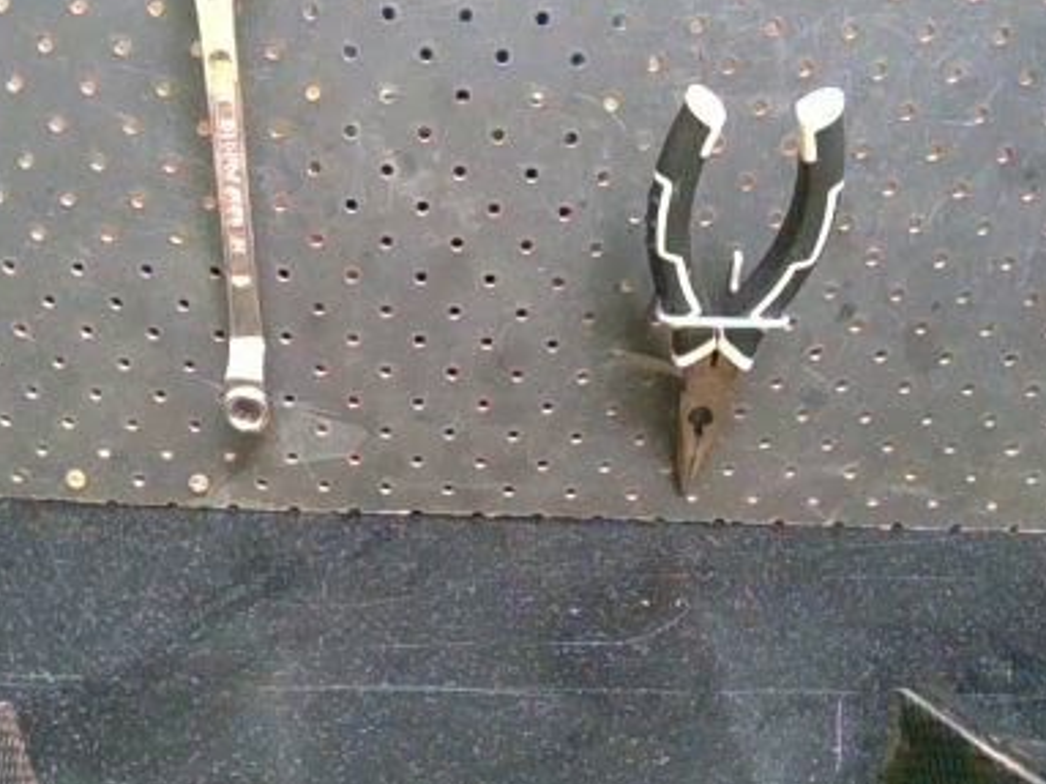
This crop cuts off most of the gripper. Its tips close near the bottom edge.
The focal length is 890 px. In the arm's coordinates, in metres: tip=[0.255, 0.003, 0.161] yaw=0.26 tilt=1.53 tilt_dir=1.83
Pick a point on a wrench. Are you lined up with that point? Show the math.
Wrench: at (228, 176)
Where the gripper would land, going straight down: below the picture
Gap right in the picture ≈ -0.087 m
Gap up in the picture ≈ 0.240 m
Picture right, in the arm's axes = (cos(yaw), sin(yaw)) = (cos(0.26), sin(0.26)) = (0.966, 0.257)
Picture up, in the arm's axes = (-sin(yaw), cos(yaw)) = (-0.257, 0.966)
Move = gap right · picture right + gap up · picture up = -0.087 · (0.966, 0.257) + 0.240 · (-0.257, 0.966) = (-0.146, 0.209) m
New position = tip + move = (0.255, 0.003) + (-0.146, 0.209) = (0.109, 0.212) m
Distance to move = √((-0.146)² + 0.209²) = 0.255 m
Lined up (within 0.02 m)? 0.255 ≥ 0.02, so no
